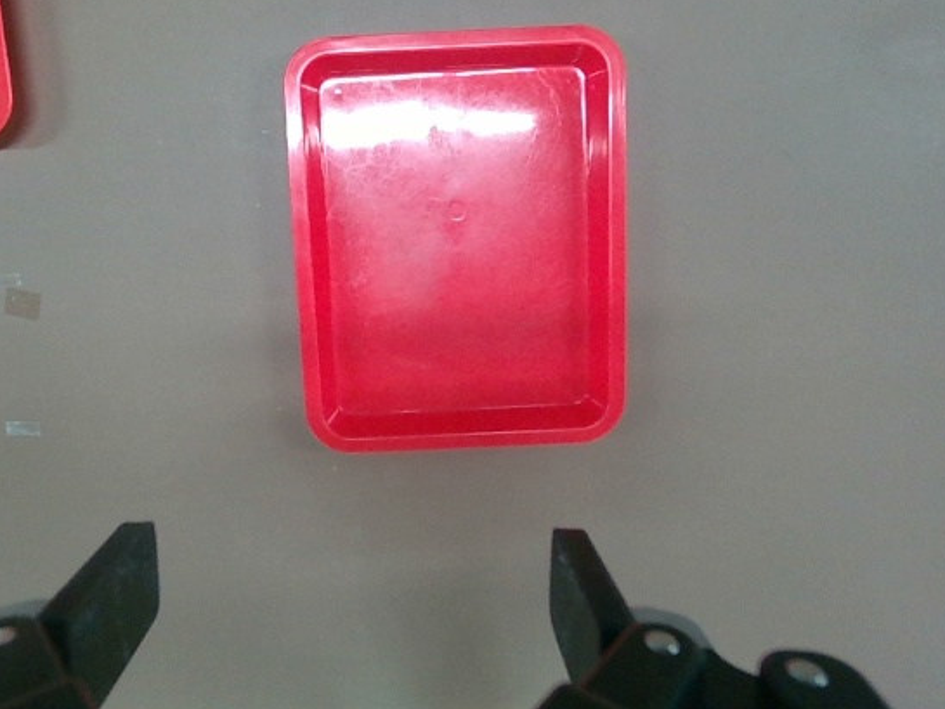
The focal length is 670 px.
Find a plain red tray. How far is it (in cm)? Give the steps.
Pixel: (456, 156)
Opposite edges: (452, 31), (471, 447)
Size in the image = sqrt((471 - 452)^2 + (447 - 31)^2) = 416 px
Physical size ≈ 33.3 cm
Depth = focal length * physical size / size in the image = 670 * 33.3 / 416 = 53.6 cm
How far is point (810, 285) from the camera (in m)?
0.57
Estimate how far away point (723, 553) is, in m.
0.61
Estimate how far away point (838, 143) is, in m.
0.55
